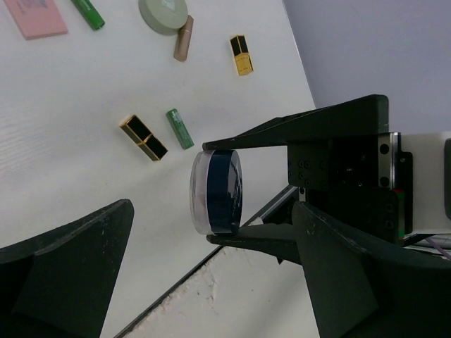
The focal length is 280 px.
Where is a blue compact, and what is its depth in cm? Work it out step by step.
Position in the image: (217, 191)
Edges: (215, 151), (215, 234)
Apparent size = 234 - 151 = 83 px
Physical size ≈ 5.9 cm
Depth = focal length × physical size / apparent size = 280 × 5.9 / 83 = 19.9 cm
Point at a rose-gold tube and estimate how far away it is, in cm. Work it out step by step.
Position in the image: (184, 39)
Edges: (179, 61), (188, 15)
Apparent size = √((188 - 179)² + (61 - 15)²) = 47 px
Physical size ≈ 8.0 cm
Depth = focal length × physical size / apparent size = 280 × 8.0 / 47 = 47.7 cm
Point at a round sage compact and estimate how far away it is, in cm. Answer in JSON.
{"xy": [164, 14], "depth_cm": 42.7}
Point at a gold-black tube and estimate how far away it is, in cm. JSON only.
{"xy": [144, 138], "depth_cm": 40.1}
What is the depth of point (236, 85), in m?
0.556
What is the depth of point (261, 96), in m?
0.603
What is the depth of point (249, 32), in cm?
59.3
